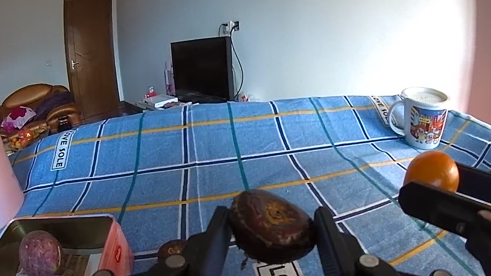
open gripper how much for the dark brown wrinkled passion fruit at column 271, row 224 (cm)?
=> about 4.0 cm
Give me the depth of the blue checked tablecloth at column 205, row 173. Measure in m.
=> about 0.338 m
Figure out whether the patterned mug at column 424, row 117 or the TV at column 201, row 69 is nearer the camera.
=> the patterned mug
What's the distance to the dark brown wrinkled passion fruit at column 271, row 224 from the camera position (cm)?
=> about 10.3 cm
